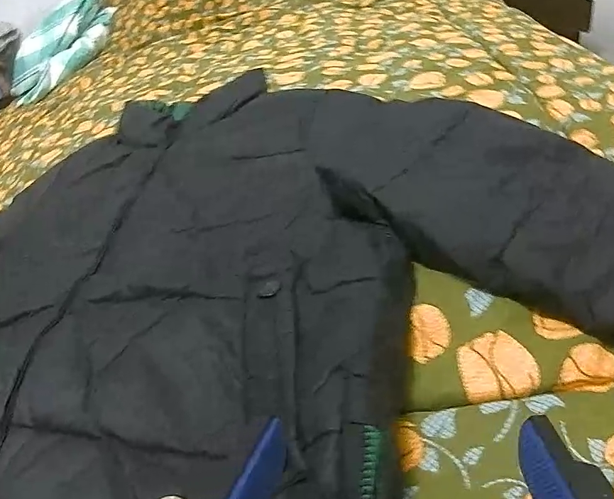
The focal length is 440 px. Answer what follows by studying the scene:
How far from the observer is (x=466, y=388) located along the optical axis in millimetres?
232

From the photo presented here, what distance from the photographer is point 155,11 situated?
1355mm

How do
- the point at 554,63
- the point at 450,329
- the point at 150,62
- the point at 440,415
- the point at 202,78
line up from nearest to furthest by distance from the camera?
1. the point at 440,415
2. the point at 450,329
3. the point at 554,63
4. the point at 202,78
5. the point at 150,62

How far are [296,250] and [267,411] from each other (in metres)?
0.122

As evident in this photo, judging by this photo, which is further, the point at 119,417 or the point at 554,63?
the point at 554,63

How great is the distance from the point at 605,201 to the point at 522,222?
7.4 centimetres

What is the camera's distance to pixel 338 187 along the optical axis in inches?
13.35

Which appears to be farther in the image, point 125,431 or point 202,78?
point 202,78

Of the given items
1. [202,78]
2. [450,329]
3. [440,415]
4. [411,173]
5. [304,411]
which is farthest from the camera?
[202,78]

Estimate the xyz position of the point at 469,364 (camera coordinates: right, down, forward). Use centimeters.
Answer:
(9.7, 6.9, 24.3)

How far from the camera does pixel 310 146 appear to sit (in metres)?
0.402

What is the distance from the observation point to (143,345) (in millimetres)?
253

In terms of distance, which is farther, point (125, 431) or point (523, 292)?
point (523, 292)

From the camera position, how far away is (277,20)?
108.6cm

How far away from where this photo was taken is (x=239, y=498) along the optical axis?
2.99 inches

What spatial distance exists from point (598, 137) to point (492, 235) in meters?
0.207

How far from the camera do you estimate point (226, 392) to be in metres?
0.216

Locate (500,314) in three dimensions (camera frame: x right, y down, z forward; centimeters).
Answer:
(12.5, 4.1, 26.0)

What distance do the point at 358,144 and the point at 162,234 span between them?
0.185 metres

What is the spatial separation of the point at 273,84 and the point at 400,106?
29.4 centimetres

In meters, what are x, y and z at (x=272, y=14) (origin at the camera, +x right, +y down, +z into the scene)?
(-0.128, -0.670, 1.123)

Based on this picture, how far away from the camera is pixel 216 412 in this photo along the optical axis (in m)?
0.208

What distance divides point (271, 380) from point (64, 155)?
2.151ft
